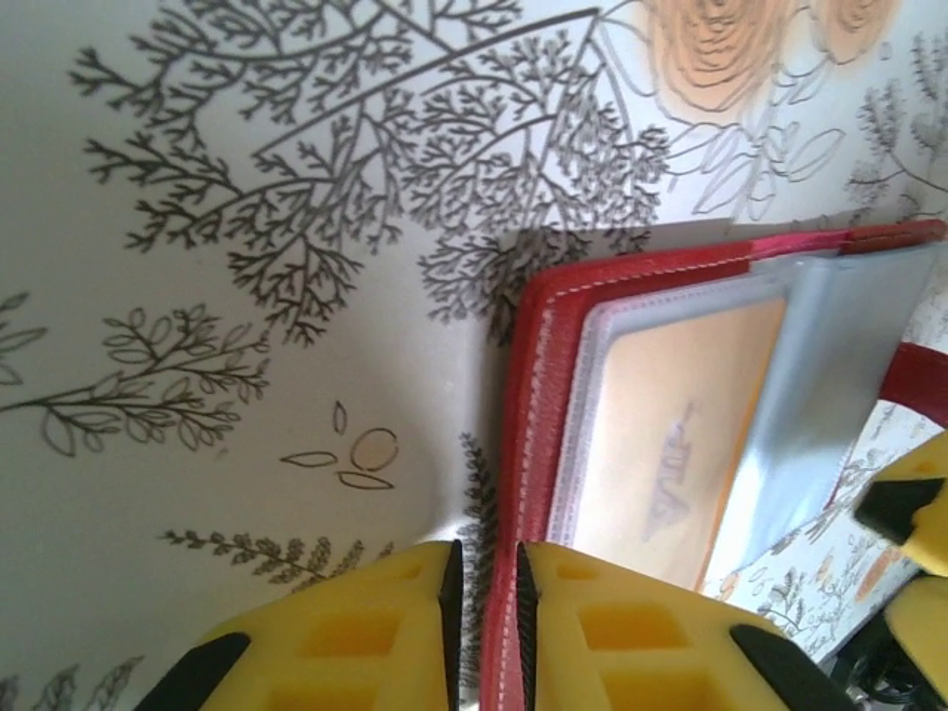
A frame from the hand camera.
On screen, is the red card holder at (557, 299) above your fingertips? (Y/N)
Y
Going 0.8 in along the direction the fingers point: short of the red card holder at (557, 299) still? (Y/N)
N
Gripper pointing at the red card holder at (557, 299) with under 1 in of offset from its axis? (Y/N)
N
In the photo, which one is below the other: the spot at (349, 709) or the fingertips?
the spot at (349, 709)
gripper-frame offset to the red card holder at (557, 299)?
0.4 in right, then 1.7 in up, then 0.4 in forward
